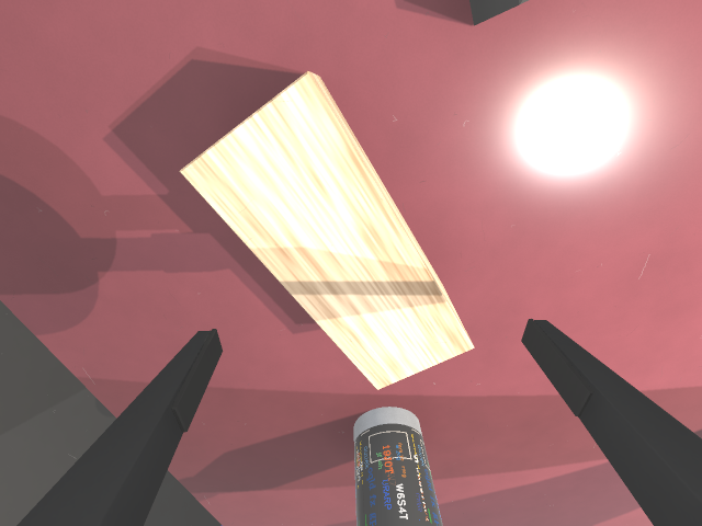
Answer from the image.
What distance is the block at (330, 232) from the camera at? (in inches) Digits only. 4.7
In terms of distance from the camera, by what margin does pixel (498, 384) exceed pixel (616, 158)? (in inches) Digits only. 3.4
Range to pixel (502, 161)? (in inches) Digits only. 6.4
how far is it pixel (282, 512) to pixel (498, 384)
(in inches) Digits only. 11.2
Say the depth of pixel (282, 512). (in inches) Digits only. 13.7
Which has the larger distance to the camera, pixel (253, 513) or pixel (316, 262)? pixel (253, 513)
please estimate depth for pixel (614, 423)
(in inches) Digits only. 3.0
Between pixel (253, 513) and the block at (330, 232), how far is it? (in inches) Digits only. 15.1
